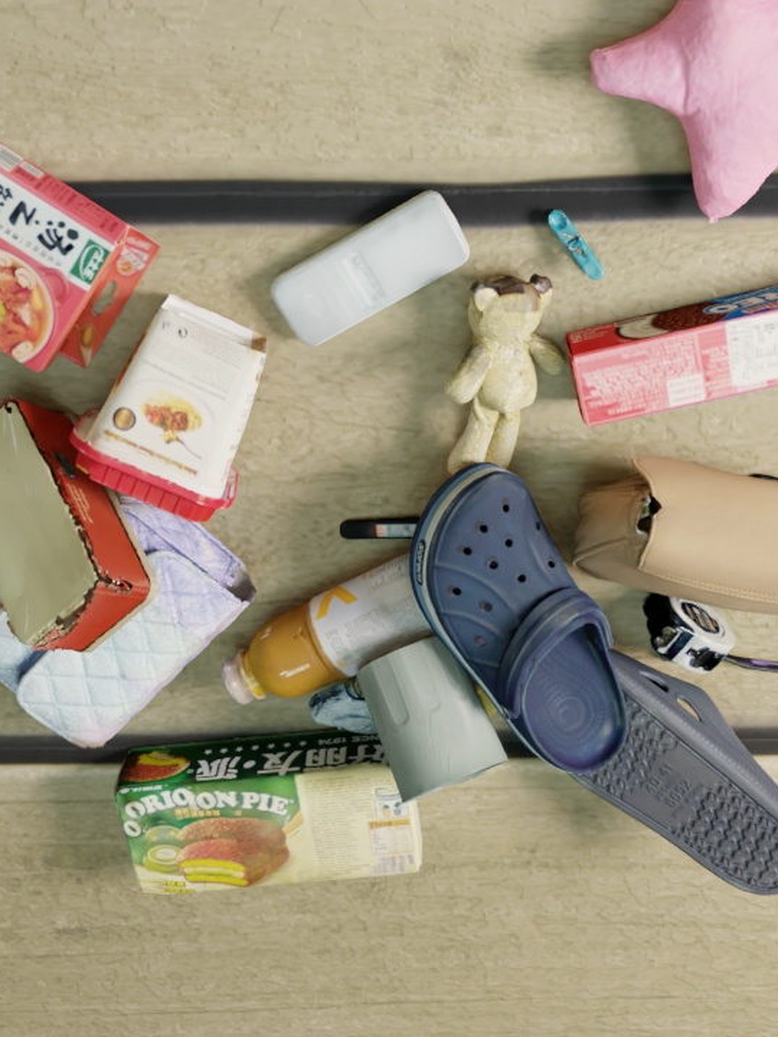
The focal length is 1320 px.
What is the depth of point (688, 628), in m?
0.996
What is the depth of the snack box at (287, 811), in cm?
109.4
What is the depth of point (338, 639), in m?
0.978
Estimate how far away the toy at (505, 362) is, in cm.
92.6
